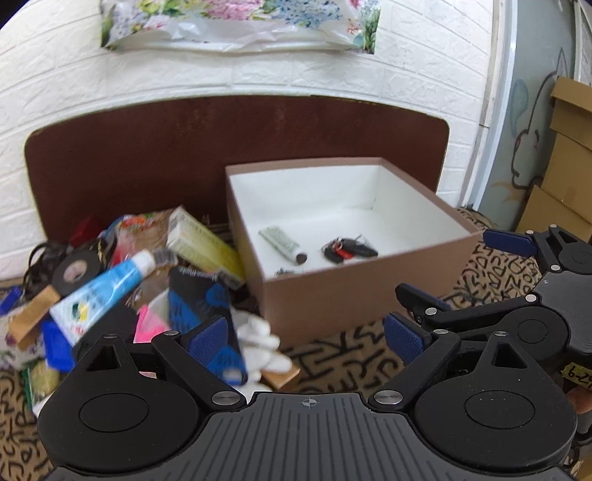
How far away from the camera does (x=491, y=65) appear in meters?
0.530

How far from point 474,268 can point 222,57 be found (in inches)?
22.70

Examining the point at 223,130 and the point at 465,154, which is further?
the point at 465,154

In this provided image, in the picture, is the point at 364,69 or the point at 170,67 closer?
the point at 170,67

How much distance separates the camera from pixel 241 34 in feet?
1.004

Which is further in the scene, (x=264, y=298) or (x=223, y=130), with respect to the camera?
(x=223, y=130)

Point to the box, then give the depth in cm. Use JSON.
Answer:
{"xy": [363, 292], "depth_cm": 29.1}

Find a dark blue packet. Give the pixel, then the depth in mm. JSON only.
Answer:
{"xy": [202, 300], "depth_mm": 271}

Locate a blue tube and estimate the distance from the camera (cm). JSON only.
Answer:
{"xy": [104, 287], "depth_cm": 23.2}

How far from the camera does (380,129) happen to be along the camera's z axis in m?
0.489

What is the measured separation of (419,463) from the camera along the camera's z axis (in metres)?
0.038

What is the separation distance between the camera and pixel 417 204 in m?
0.444

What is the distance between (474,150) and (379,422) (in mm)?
879

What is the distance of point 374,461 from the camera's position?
0.040 metres

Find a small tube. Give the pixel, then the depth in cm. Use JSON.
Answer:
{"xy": [283, 244], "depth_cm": 44.0}

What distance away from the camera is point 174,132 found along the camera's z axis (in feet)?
1.174

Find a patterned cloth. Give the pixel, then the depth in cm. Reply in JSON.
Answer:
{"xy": [348, 359], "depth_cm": 30.0}

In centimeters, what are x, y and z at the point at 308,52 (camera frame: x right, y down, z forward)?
(0.2, -34.4, 38.7)

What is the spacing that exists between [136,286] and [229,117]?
0.282 meters

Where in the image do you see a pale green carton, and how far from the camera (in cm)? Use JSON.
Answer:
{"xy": [204, 246], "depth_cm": 32.8}

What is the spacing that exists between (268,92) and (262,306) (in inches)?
13.96

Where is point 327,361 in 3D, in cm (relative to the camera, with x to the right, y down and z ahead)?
(2.3, 12.3, 29.6)

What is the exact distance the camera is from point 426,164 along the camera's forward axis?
1.900 ft
